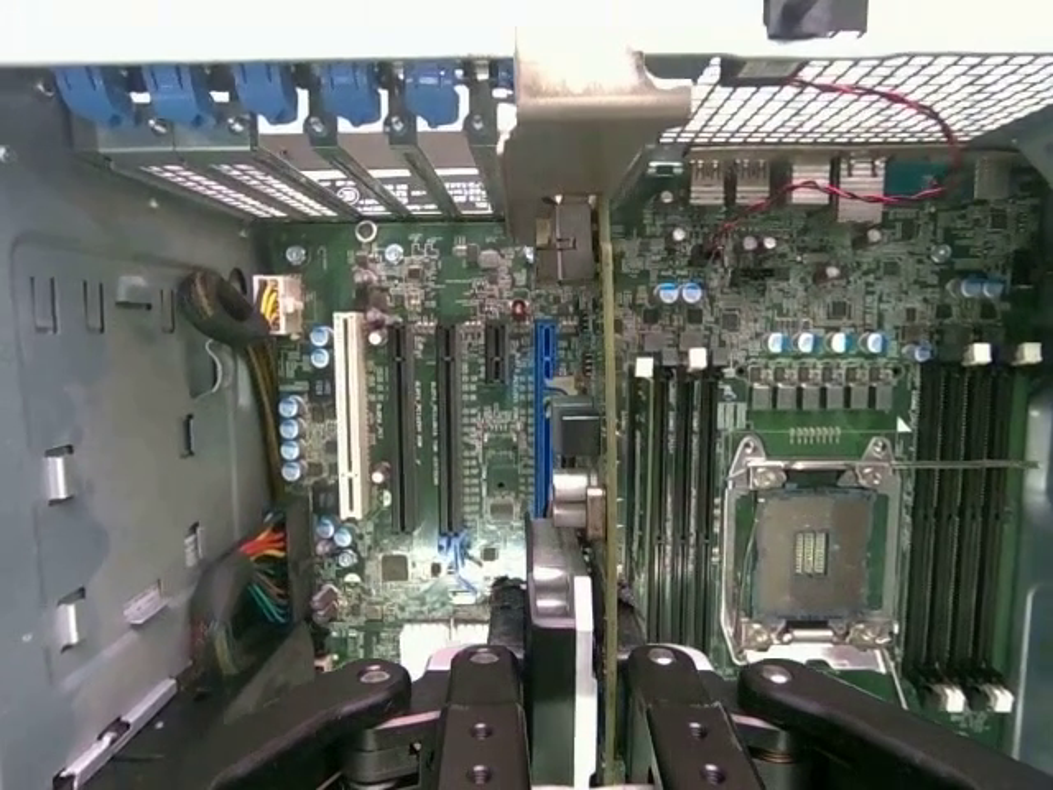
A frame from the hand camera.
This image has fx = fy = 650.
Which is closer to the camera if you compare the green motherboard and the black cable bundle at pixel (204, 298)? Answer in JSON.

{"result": "black cable bundle"}

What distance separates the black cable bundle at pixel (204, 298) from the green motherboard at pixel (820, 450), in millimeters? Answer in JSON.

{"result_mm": 247}

